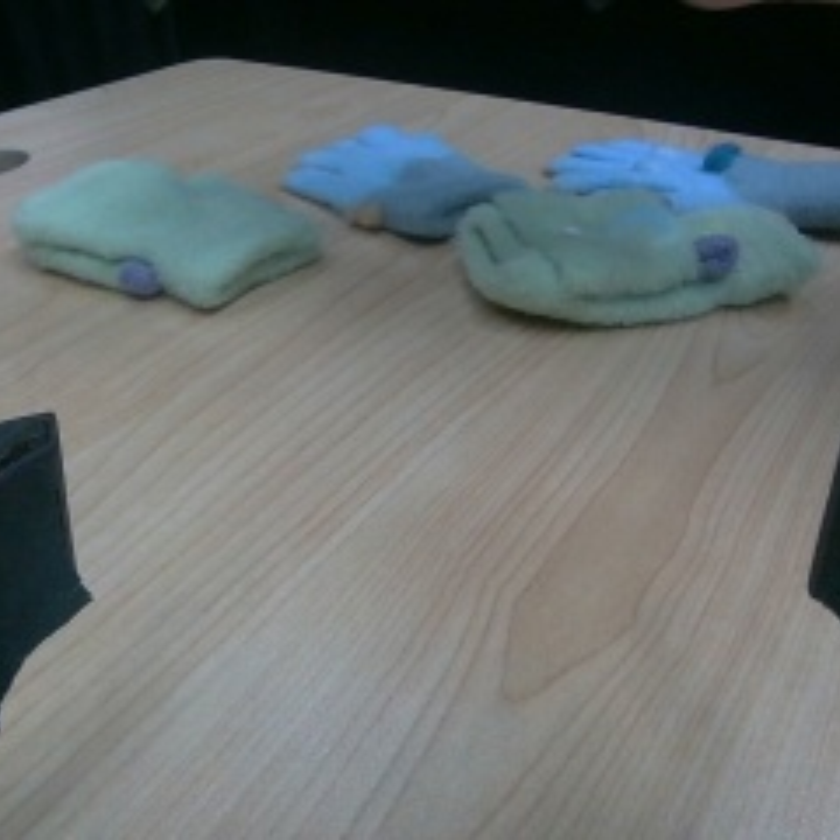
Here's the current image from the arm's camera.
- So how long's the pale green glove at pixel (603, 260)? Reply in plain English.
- Around 11.9 cm long.
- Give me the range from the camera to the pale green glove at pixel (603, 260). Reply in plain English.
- It's roughly 24.0 cm from the lens.
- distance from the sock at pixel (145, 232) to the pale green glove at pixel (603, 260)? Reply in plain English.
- Close to 16.3 cm.
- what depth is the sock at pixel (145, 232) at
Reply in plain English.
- Approximately 28.1 cm.
